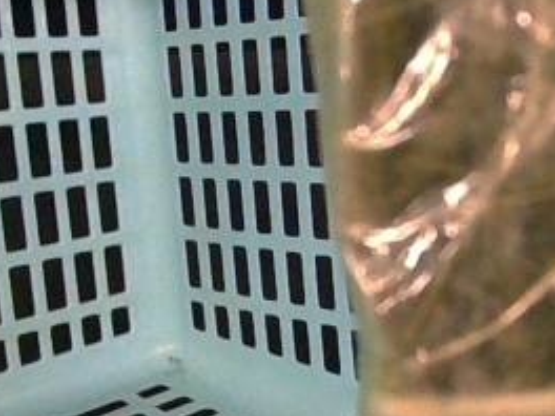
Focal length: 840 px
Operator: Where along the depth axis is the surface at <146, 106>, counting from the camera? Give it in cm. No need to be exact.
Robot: 36 centimeters, roughly.
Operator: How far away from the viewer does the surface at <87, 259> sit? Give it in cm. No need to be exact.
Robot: 37 centimeters or so.
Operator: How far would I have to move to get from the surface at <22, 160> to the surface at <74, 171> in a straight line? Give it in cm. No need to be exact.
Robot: 2 centimeters
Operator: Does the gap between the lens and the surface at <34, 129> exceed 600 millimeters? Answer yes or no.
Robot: no
